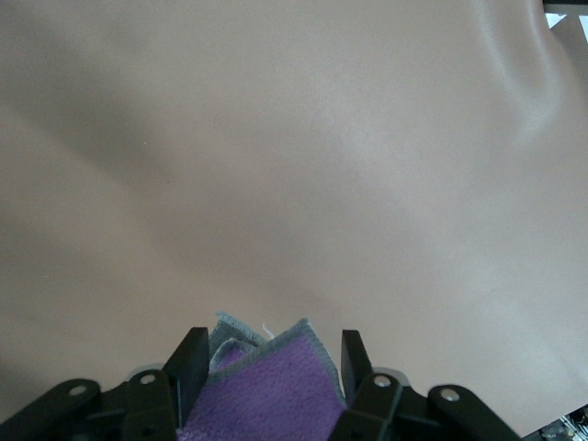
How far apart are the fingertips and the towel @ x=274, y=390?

0.8 inches

